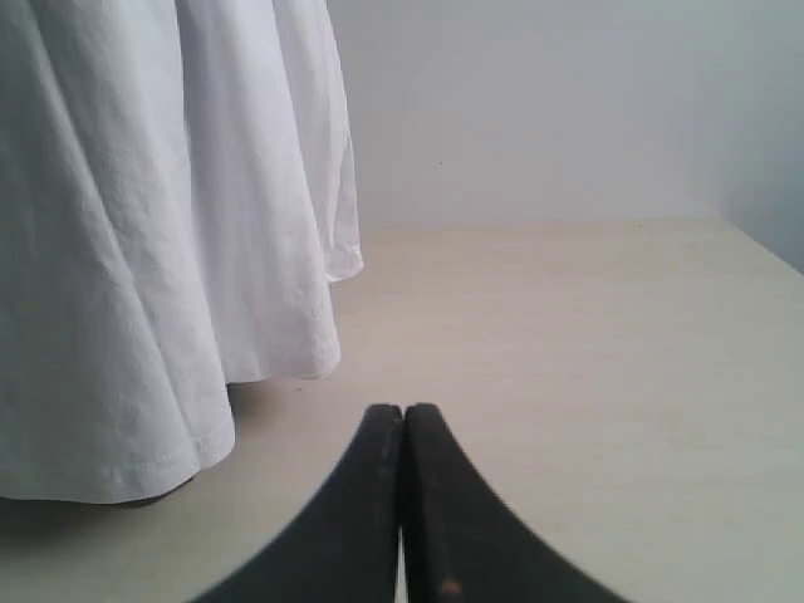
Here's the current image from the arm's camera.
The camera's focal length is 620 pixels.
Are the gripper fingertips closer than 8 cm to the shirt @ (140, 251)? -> no
